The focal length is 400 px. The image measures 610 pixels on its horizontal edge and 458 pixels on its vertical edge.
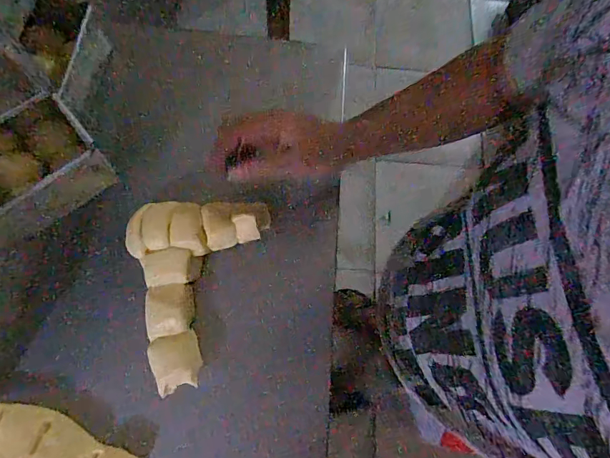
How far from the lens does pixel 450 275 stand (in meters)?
0.331

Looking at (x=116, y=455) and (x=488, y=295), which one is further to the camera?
(x=116, y=455)

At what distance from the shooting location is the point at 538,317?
0.757 ft

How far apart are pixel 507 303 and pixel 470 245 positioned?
0.193ft

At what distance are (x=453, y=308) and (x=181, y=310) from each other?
9.84 inches

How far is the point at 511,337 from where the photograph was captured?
25.1 cm

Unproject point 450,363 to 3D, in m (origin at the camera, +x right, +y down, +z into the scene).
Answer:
(0.119, 0.110, 0.328)

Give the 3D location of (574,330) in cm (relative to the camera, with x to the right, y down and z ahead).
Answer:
(14.1, 5.3, 21.1)

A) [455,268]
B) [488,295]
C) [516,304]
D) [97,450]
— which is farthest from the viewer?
[97,450]

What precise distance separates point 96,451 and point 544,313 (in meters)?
0.380

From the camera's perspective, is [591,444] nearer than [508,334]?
Yes

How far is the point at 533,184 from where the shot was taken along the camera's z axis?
242 millimetres

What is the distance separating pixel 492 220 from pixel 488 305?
0.191ft

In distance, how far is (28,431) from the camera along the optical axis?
1.167 feet

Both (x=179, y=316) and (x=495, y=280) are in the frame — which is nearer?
(x=495, y=280)

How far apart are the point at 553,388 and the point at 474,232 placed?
11.4 centimetres

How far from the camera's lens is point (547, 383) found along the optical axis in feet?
0.732

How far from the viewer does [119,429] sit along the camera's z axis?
374 millimetres

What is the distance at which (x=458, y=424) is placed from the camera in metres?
0.315

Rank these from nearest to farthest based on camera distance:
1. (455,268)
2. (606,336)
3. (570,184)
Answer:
(606,336), (570,184), (455,268)

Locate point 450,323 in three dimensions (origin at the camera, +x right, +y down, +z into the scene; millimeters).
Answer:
(119, 77, 329)

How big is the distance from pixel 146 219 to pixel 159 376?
0.488ft

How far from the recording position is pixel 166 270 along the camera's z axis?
1.306 ft
